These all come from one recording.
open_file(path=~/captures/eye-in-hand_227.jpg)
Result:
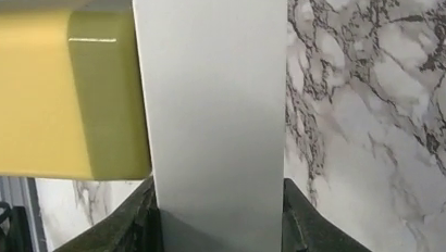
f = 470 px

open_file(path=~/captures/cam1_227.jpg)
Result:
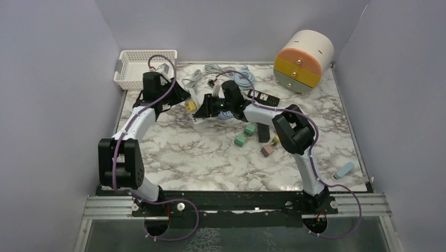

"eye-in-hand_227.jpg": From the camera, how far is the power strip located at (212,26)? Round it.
4 inches
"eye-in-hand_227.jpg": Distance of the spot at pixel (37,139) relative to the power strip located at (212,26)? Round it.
2 inches
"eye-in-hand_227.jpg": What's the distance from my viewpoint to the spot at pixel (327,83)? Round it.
9 inches
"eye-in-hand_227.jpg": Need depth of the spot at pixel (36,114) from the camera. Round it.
4 inches
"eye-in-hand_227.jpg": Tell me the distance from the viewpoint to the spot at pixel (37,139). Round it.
5 inches
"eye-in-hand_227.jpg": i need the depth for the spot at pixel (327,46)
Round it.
9 inches
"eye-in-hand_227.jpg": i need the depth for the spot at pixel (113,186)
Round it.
15 inches
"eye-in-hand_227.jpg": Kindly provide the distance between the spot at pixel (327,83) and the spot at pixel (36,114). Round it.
6 inches
